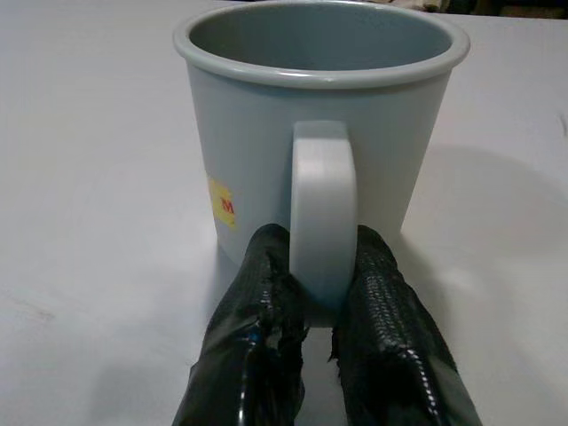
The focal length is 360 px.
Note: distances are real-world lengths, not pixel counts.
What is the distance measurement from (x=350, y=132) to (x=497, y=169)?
14.7 centimetres

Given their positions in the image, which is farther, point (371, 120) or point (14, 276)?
point (14, 276)

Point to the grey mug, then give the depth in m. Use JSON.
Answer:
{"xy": [319, 133], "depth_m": 0.076}

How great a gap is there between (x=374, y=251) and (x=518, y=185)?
6.09 inches

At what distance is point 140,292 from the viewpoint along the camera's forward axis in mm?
132

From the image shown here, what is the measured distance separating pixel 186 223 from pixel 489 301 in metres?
0.125

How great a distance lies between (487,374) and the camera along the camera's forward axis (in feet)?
0.375

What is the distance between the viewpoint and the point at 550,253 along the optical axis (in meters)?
0.149

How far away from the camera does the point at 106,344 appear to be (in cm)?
11.8

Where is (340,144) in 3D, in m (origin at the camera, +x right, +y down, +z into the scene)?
(0.012, -0.013, 0.073)

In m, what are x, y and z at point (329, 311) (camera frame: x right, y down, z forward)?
(0.010, 0.021, 0.073)

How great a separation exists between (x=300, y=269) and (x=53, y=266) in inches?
4.72

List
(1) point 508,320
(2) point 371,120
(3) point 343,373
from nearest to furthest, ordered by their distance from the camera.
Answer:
(3) point 343,373, (2) point 371,120, (1) point 508,320

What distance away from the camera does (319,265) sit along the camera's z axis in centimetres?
6.7

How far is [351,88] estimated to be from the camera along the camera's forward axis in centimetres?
8.0

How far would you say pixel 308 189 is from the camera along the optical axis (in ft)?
0.211

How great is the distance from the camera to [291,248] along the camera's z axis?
0.067 m

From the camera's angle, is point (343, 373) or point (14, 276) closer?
point (343, 373)
